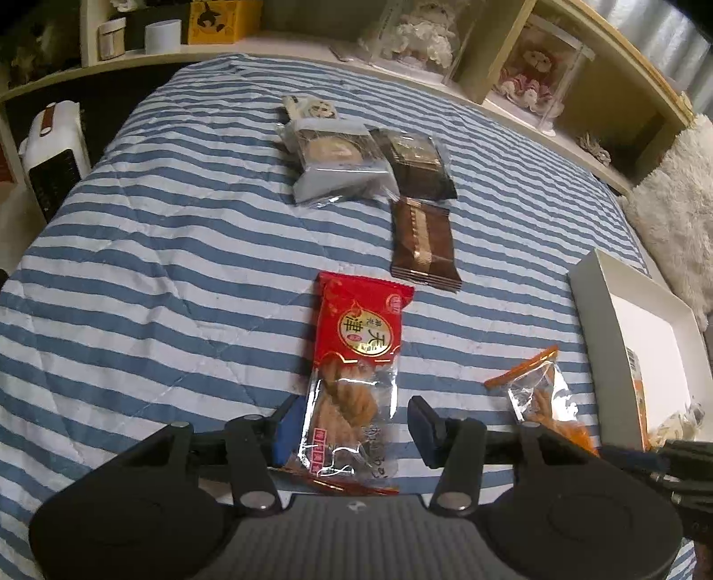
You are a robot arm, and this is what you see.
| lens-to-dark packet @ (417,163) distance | 26 centimetres |
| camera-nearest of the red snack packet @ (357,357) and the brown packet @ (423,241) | the red snack packet |
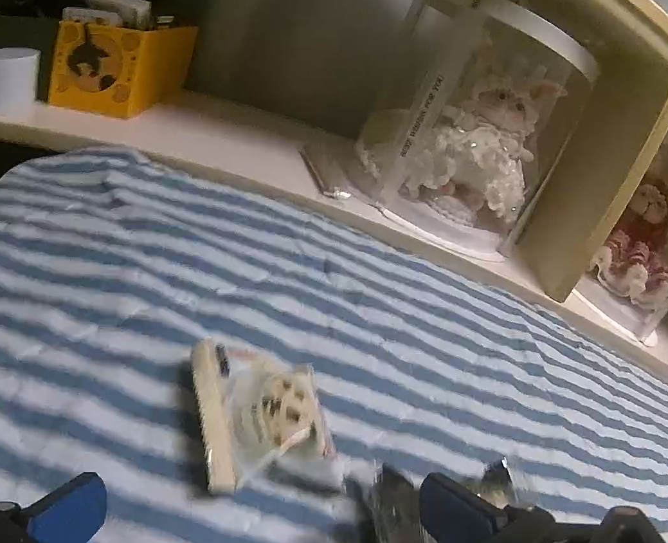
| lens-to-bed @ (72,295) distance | 20 centimetres |
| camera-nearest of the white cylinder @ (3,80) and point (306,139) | the white cylinder @ (3,80) |
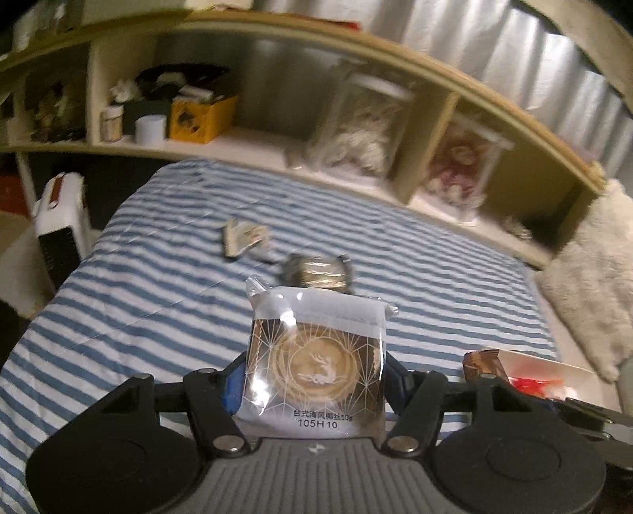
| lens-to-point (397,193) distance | 56 centimetres |
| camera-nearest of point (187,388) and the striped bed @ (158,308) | point (187,388) |
